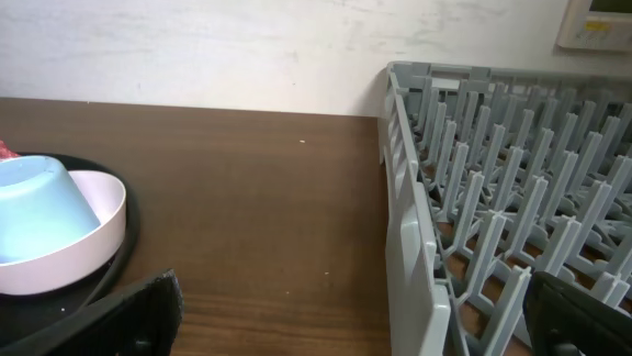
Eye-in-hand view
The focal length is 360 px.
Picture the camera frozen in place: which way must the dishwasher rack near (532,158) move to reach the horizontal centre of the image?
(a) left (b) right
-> a
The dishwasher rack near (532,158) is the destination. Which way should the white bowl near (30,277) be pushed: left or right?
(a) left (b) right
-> b
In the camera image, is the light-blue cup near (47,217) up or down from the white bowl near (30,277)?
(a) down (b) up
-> b
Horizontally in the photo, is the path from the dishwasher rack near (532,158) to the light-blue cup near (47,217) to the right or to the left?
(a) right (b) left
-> b
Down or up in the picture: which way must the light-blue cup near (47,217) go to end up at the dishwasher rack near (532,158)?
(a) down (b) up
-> b
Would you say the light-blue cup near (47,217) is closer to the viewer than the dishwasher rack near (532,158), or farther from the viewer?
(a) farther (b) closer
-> b
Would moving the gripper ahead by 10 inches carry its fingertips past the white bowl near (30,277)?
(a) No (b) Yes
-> b
